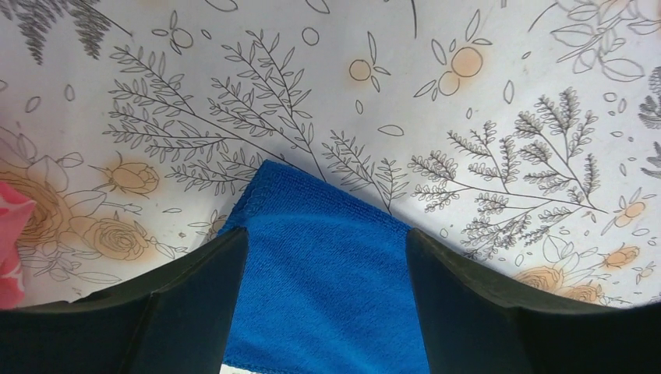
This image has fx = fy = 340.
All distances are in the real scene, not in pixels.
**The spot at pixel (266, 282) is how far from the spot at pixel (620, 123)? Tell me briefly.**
Straight line: 0.19 m.

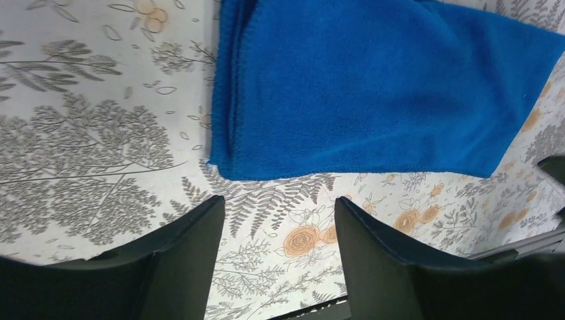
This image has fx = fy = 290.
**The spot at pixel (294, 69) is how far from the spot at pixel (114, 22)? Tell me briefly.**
Straight line: 0.11 m.

